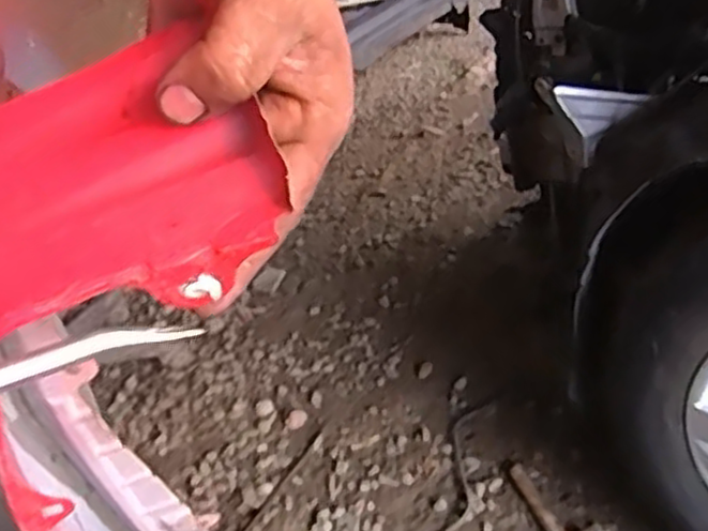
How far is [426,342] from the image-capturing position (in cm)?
158.1

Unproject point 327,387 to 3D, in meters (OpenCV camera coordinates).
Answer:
(-0.047, 0.231, 1.553)

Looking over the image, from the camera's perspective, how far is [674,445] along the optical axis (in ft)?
3.115

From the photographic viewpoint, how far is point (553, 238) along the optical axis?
52.74 inches

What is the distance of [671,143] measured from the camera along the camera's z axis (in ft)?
2.578

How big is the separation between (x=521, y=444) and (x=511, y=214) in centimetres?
76.6

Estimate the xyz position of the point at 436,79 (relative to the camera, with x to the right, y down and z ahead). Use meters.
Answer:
(0.314, -0.710, 2.798)

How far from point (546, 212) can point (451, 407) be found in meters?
0.400

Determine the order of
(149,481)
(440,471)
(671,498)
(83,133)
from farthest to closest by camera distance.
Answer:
(440,471)
(671,498)
(149,481)
(83,133)

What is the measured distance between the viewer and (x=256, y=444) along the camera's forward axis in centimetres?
145.9

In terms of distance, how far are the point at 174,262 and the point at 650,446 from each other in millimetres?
859

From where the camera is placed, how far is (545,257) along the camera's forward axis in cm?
135.3

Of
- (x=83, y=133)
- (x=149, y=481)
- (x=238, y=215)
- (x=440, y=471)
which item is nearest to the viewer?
(x=238, y=215)

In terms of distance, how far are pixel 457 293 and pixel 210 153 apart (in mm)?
1322

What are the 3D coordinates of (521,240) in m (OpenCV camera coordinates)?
(0.322, -0.050, 1.433)

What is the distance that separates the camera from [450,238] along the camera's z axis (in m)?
1.907

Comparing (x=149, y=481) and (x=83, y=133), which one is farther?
(x=149, y=481)

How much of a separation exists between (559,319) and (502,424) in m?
0.211

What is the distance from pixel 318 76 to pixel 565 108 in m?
0.687

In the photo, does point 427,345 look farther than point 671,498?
Yes

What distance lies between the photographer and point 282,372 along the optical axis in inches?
63.66

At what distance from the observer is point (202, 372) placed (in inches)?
65.44

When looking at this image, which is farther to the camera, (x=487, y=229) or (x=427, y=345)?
(x=487, y=229)
